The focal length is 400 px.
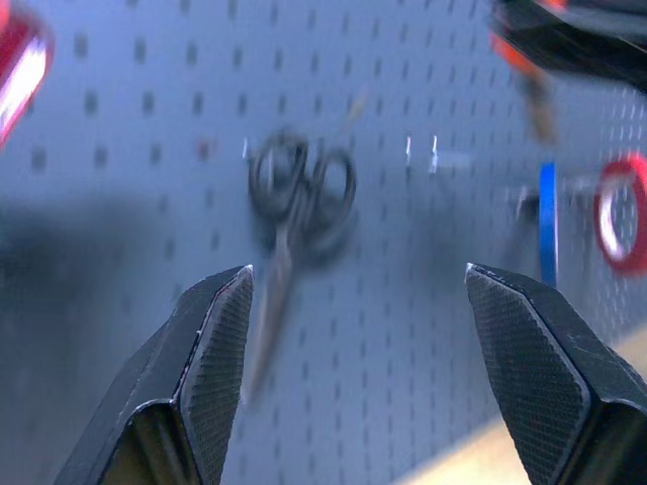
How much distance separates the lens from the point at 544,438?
7.0cm

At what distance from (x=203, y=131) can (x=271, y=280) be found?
3.78 inches

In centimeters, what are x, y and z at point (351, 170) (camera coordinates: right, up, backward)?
(1.9, 5.0, -26.8)

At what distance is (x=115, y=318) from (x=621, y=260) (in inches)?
16.46

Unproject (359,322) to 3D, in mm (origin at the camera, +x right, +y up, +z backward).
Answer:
(27, -58, -296)

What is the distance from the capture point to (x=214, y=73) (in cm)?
21.7

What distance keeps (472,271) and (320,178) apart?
0.535 feet

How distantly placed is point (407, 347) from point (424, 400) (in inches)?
2.43

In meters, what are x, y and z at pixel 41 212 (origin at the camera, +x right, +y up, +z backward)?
(-0.133, 0.015, -0.185)

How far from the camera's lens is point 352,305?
289 mm

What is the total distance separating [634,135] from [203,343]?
1.965 feet

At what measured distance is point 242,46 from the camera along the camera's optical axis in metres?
0.22

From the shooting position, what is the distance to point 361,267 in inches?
11.29

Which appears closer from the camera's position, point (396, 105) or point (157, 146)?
point (157, 146)

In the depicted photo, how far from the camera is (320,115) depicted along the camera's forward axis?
0.25m

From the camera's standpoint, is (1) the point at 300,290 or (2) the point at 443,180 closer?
(1) the point at 300,290

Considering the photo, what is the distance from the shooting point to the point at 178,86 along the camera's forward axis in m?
0.21

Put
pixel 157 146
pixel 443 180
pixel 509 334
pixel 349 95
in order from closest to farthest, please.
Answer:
pixel 509 334 → pixel 157 146 → pixel 349 95 → pixel 443 180

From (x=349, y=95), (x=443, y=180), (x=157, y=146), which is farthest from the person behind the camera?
(x=443, y=180)

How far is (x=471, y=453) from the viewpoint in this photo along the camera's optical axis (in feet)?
1.19

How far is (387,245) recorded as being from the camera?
0.30 m

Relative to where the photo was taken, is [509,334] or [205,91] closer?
[509,334]

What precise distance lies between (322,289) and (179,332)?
0.669 ft
